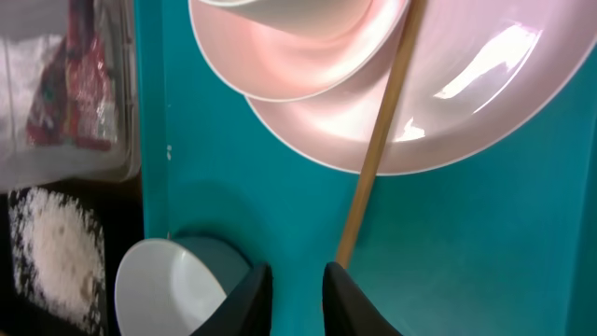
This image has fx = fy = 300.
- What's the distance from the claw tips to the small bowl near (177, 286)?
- 20.7cm
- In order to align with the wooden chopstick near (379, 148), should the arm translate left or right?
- right
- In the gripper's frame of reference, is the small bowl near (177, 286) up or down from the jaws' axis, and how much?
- down by 13.1cm
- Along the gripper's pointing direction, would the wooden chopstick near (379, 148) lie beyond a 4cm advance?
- yes
